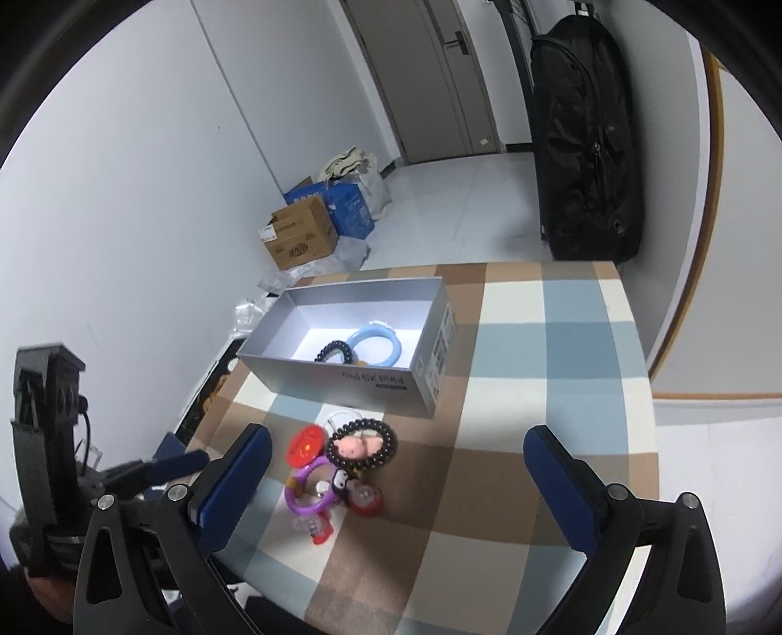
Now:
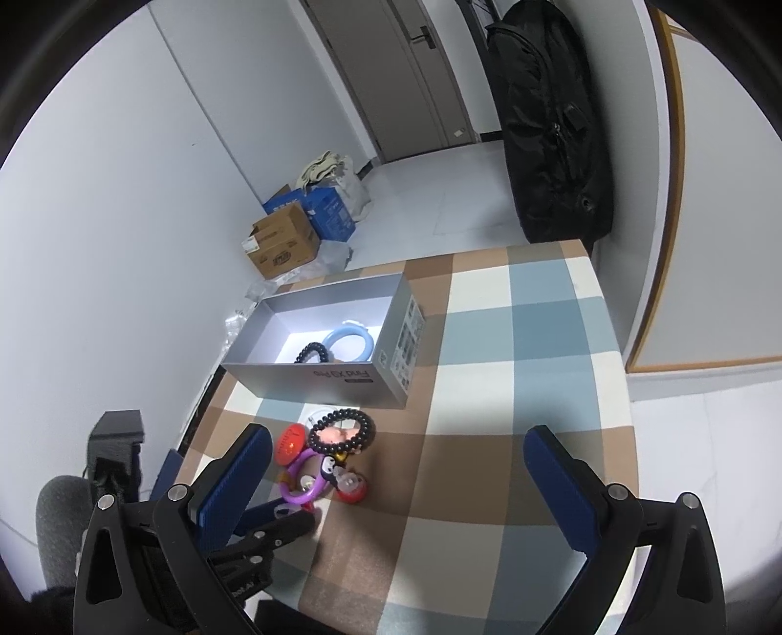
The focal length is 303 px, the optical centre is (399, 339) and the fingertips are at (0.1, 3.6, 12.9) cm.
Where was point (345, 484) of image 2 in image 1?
[360, 496]
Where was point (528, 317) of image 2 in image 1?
[561, 336]
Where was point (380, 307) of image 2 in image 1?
[415, 311]
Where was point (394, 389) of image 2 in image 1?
[425, 398]
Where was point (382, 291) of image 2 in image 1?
[418, 294]
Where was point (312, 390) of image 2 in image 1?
[332, 390]
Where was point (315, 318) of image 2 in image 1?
[340, 315]
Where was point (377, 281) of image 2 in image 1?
[411, 284]
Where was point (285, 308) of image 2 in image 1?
[307, 302]
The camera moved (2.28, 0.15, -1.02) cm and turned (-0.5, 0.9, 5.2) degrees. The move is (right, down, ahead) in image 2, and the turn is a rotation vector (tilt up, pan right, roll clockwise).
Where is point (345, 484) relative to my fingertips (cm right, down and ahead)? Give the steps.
Match in image 1: (360, 496)
Lens distortion: too large to triangulate
Depth by eye ≈ 19.6 cm
Right of the camera ≈ -3.9 cm
Down from the camera ≈ 10.3 cm
From the fingertips = (right, down, depth) − fingertips = (-3.9, 10.3, 19.6) − (0.1, 3.6, 12.9) = (-4.0, 6.7, 6.7) cm
Would the fingertips close on that exact spot? no
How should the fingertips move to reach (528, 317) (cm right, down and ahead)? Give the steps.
Match in image 1: (561, 336)
Lens distortion: too large to triangulate
Depth by eye ≈ 24.8 cm
Right of the camera ≈ 11.4 cm
Down from the camera ≈ -1.9 cm
From the fingertips = (right, down, depth) − fingertips = (11.4, -1.9, 24.8) − (0.1, 3.6, 12.9) = (11.3, -5.5, 11.9) cm
Would the fingertips close on that exact spot? no
